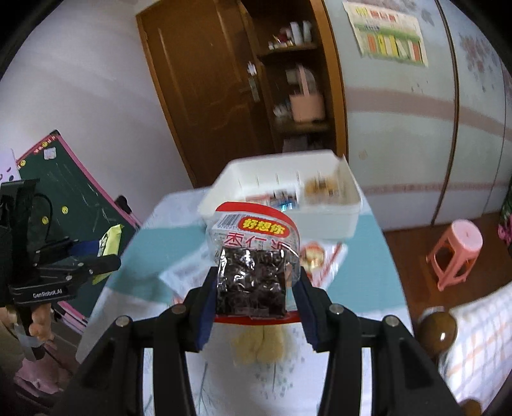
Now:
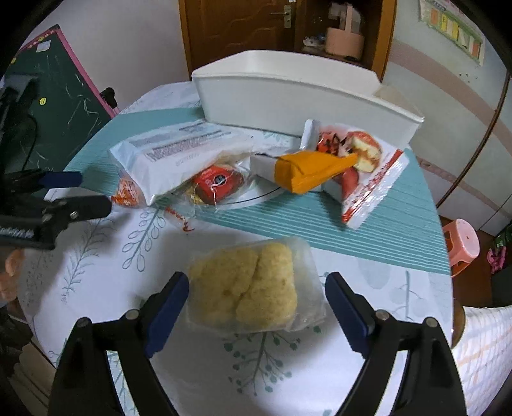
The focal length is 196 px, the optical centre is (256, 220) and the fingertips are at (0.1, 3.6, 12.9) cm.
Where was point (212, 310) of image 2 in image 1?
[245, 358]
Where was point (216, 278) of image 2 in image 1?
[244, 343]
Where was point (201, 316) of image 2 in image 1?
[240, 361]
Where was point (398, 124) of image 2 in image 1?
[341, 220]
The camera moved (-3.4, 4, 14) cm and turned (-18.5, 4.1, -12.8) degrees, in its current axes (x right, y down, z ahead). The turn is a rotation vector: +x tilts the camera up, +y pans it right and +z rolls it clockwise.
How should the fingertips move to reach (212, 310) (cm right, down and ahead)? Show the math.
Same point in image 1: (245, 358)
Lens distortion: too large to triangulate
Depth by eye ~ 11.0 cm
Right of the camera ~ -2.7 cm
Down from the camera ~ 5.6 cm
From the fingertips = (right, down, depth) - fingertips = (-2.7, 5.6, 11.0) - (0.1, 3.6, 12.9) = (-2.8, 2.0, -1.9) cm
Between the fingers? maybe
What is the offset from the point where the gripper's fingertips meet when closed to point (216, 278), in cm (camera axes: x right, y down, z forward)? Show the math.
Same point in image 1: (244, 343)
Lens distortion: too large to triangulate
Depth by eye ~ 11.9 cm
Right of the camera ~ -2.5 cm
Down from the camera ~ 3.7 cm
From the fingertips = (right, down, depth) - fingertips = (-2.5, 3.7, 11.9) - (0.1, 3.6, 12.9) = (-2.6, 0.1, -1.0) cm
Between the fingers? maybe
